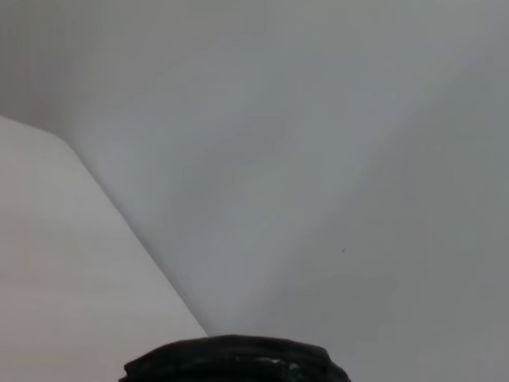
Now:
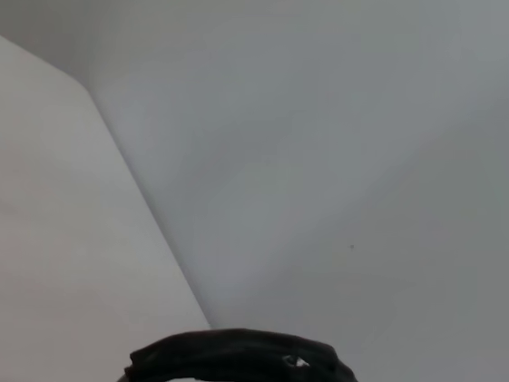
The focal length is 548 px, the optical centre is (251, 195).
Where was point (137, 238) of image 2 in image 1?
[134, 278]
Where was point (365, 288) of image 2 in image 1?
[361, 287]
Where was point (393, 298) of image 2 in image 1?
[389, 292]
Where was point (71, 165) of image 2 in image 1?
[58, 219]
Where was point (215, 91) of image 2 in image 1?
[187, 120]
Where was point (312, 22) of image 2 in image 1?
[266, 37]
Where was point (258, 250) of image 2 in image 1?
[253, 269]
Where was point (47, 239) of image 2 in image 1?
[42, 296]
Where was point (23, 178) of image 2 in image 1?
[10, 241]
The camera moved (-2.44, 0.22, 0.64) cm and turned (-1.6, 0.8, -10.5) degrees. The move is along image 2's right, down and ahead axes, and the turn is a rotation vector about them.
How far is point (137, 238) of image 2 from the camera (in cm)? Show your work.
Match in image 1: (134, 278)
Lens distortion: small
Without the rotation = (134, 278) rotated by (1.6, -0.8, 10.5) degrees = (115, 239)
Disparity in x = 115 - 137 = -22 px
Pixels from centre = 115 - 251 = -136 px
Depth = (focal length * move right - pixels from centre * move ahead) / disparity = (548 * (-2.44) - (-136) * 0.64) / (-22) = (-1337.12 - (-87.04)) / (-22) = -1250.08 / (-22) = 56.8 cm
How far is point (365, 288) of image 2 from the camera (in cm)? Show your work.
Match in image 1: (361, 287)
Lens distortion: small
Without the rotation = (361, 287) rotated by (1.6, -0.8, 10.5) degrees = (336, 289)
Disparity in x = 336 - 365 = -29 px
Pixels from centre = 336 - 251 = 85 px
Depth = (focal length * move right - pixels from centre * move ahead) / disparity = (548 * (-2.44) - 85 * 0.64) / (-29) = (-1337.12 - 54.4) / (-29) = -1391.52 / (-29) = 48.0 cm
